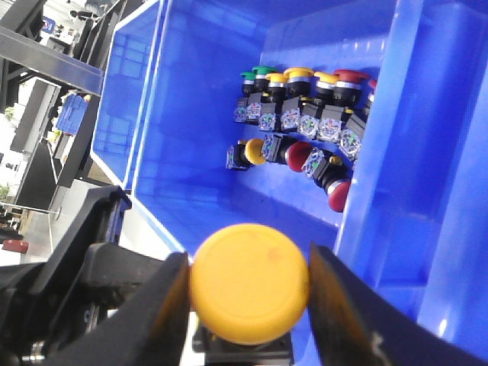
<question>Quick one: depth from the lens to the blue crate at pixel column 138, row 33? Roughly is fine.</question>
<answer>about 75cm</answer>
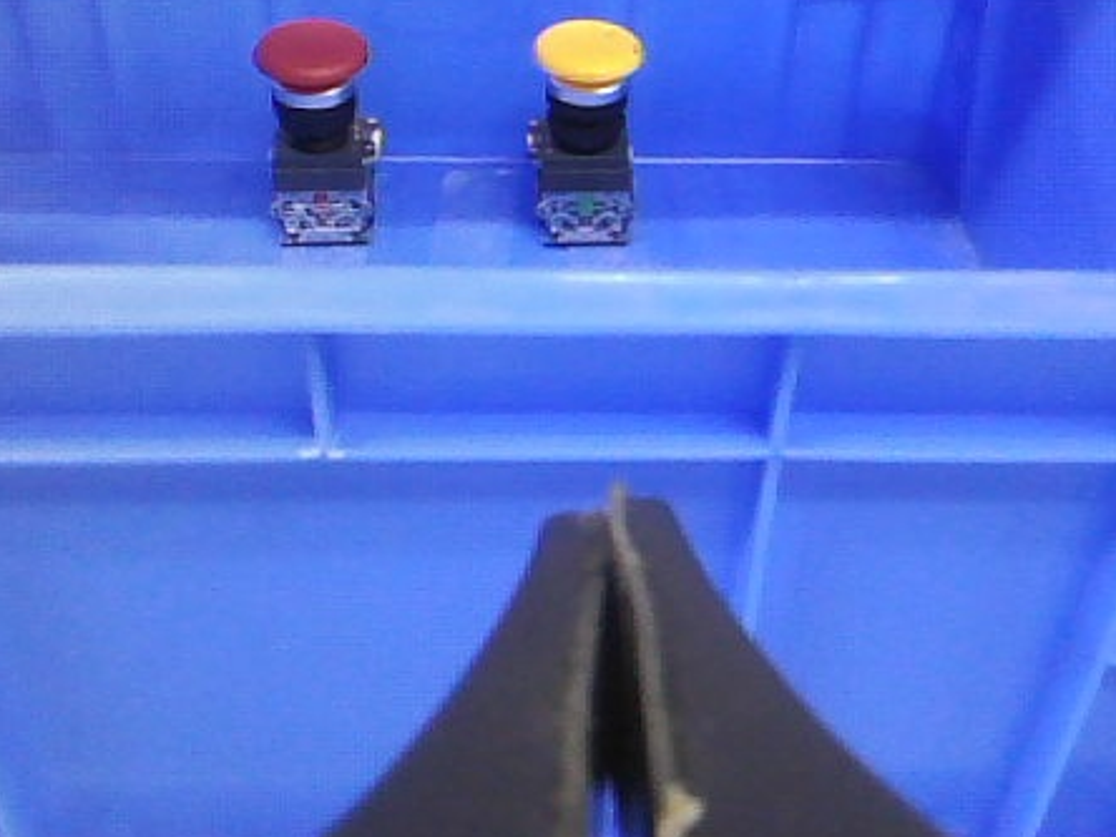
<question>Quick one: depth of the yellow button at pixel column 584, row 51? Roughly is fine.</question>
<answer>about 40cm</answer>
